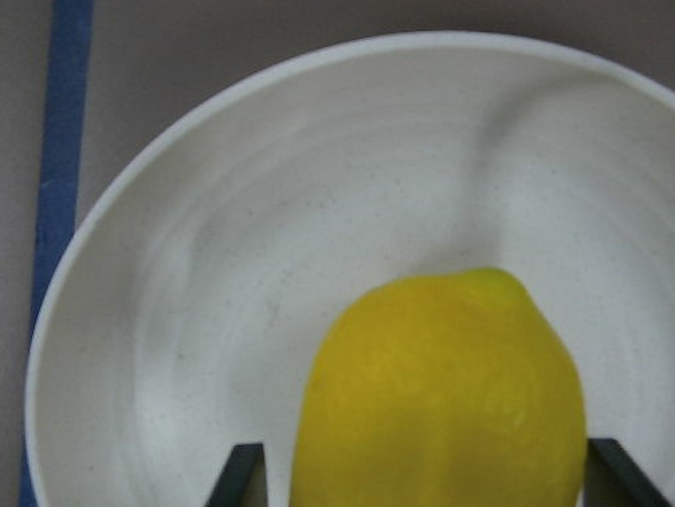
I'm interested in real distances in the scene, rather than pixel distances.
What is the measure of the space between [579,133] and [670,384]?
0.075 m

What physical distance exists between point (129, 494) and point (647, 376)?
0.144 meters

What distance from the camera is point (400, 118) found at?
0.486ft

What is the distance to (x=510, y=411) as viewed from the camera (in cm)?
11.5

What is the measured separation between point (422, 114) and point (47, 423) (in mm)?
118

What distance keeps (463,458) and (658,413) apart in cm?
8.2

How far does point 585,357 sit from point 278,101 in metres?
0.105

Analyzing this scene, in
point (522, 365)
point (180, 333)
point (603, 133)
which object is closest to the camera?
point (522, 365)

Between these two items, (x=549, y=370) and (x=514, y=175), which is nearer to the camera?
(x=549, y=370)

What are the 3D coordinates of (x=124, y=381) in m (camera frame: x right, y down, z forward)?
(-0.056, 0.034, 0.170)

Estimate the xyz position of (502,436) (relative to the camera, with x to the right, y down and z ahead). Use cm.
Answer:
(3.1, 3.4, 11.6)

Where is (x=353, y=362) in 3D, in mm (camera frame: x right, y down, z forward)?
(3, 21, 122)

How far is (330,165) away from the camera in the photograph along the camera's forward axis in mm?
156

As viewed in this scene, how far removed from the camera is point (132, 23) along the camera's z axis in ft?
0.515

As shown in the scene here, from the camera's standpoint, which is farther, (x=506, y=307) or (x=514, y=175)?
(x=514, y=175)

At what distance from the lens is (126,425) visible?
0.568ft

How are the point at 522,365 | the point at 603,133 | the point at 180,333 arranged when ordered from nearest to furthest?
the point at 522,365 < the point at 603,133 < the point at 180,333

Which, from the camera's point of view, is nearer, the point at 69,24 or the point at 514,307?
the point at 514,307

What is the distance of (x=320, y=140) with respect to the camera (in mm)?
151

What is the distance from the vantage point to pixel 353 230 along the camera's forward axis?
16.2cm

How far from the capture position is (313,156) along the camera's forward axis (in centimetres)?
15.4

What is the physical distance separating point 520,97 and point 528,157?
1.6 cm

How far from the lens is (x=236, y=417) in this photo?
17.8cm
